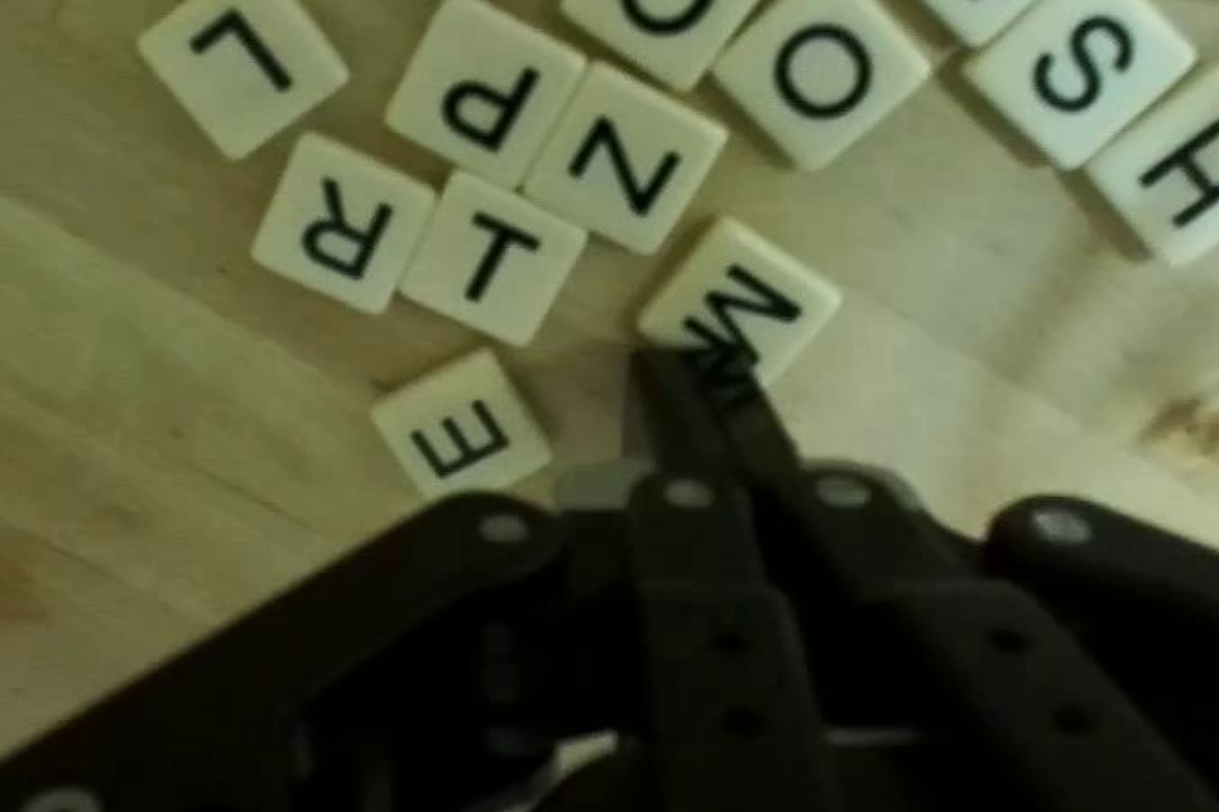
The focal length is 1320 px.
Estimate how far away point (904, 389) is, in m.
0.17
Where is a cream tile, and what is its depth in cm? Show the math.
Pixel: (820, 67)
Endpoints: (758, 125), (884, 9)
Span in pixels = √((884 − 758)² + (125 − 9)²) = 171 px
Actual span ≈ 1.9 cm
Distance from the camera = focal length × actual span / span in pixels = 1320 × 1.9 / 171 = 14.7 cm
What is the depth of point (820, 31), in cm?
15.2
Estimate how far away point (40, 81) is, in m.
0.17
